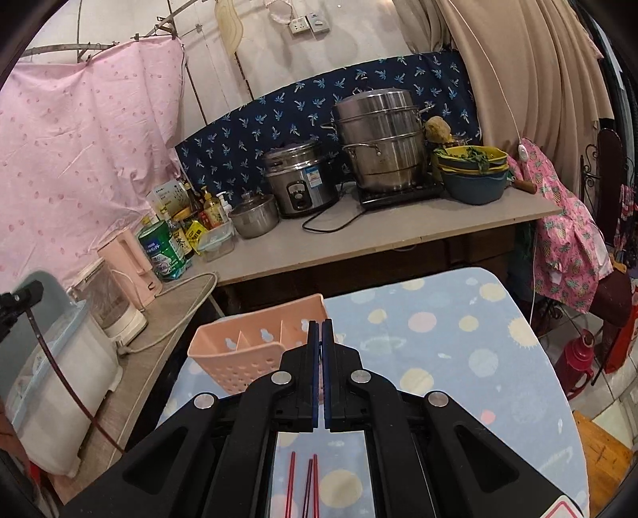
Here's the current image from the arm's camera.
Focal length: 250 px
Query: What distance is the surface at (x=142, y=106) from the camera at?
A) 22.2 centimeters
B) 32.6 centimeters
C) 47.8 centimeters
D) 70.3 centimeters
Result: D) 70.3 centimeters
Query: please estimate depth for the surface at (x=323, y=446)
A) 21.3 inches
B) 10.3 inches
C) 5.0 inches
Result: B) 10.3 inches
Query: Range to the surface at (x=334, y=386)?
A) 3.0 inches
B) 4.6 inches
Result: A) 3.0 inches
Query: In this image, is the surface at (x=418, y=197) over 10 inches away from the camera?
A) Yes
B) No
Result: A) Yes
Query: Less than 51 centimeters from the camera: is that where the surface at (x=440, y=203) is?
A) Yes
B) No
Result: B) No
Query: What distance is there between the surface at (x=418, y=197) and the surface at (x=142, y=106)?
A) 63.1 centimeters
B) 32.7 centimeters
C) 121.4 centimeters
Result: C) 121.4 centimeters
